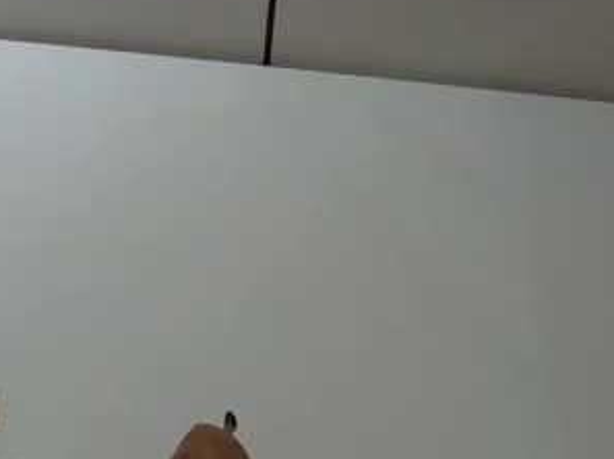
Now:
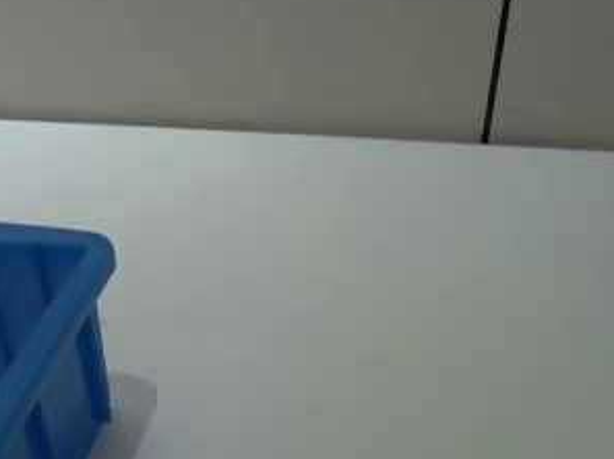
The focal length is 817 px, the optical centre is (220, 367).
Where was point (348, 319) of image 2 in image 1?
[89, 229]
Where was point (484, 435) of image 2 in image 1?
[200, 340]
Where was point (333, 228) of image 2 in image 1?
[93, 140]
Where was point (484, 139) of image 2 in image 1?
[265, 60]
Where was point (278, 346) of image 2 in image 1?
[11, 253]
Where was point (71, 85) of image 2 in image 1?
out of view
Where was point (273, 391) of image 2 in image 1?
out of view
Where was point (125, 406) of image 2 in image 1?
out of view
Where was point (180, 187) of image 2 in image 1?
out of view
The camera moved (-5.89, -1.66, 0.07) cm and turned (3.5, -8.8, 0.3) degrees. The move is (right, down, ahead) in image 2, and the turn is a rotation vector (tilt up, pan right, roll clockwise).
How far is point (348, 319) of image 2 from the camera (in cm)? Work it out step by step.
Same point in image 1: (89, 229)
Lens distortion: small
Without the rotation = (89, 229) rotated by (-3.5, 8.8, -0.3) degrees = (216, 282)
Disparity in x = 216 − 348 = -132 px
Pixels from centre = 216 − 220 = -4 px
Depth = (focal length × move right − pixels from centre × move ahead) ÷ disparity = (817 × (-5.89) − (-4) × 0.07) ÷ (-132) = (-4812.13 − (-0.28)) ÷ (-132) = -4811.85 ÷ (-132) = 36.5 cm
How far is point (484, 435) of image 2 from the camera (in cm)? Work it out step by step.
Same point in image 1: (200, 340)
Lens distortion: small
Without the rotation = (200, 340) rotated by (-3.5, 8.8, -0.3) degrees = (326, 390)
Disparity in x = 326 − 484 = -158 px
Pixels from centre = 326 − 220 = 106 px
Depth = (focal length × move right − pixels from centre × move ahead) ÷ disparity = (817 × (-5.89) − 106 × 0.07) ÷ (-158) = (-4812.13 − 7.42) ÷ (-158) = -4819.55 ÷ (-158) = 30.5 cm
